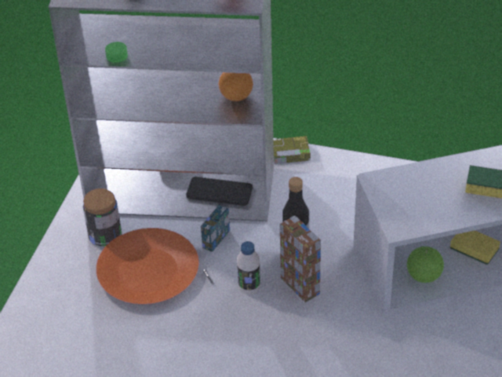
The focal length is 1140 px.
Report the depth value at the plate located at 147,265.
[1] 3.70 m [2] 2.59 m
2
Out of the point at 378,46 and the bottle located at 249,269, which one is the farther away?
[1] the point at 378,46 [2] the bottle located at 249,269
1
closer to camera: the box located at 291,150 or the point at 390,195?
[1] the point at 390,195 [2] the box located at 291,150
1
